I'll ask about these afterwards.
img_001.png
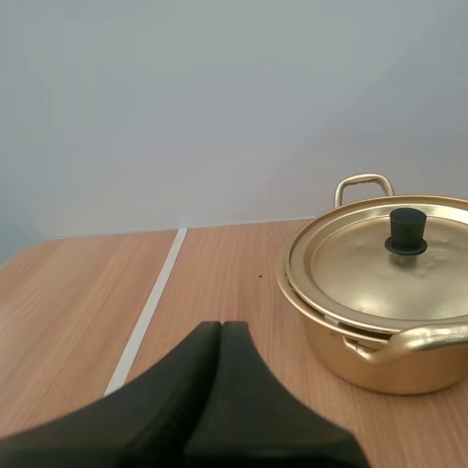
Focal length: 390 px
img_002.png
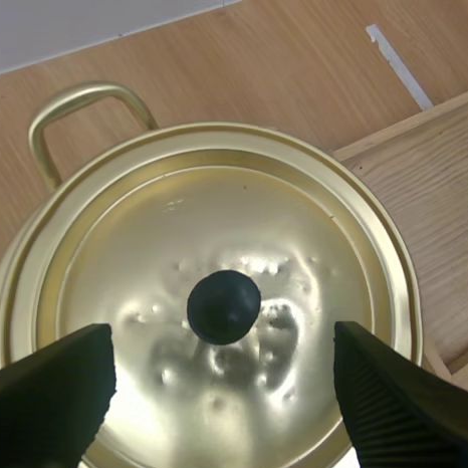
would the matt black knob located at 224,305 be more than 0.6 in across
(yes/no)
yes
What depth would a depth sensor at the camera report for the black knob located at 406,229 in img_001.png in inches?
About 10.0 in.
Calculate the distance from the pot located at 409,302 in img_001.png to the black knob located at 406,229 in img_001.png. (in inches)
~2.1 in
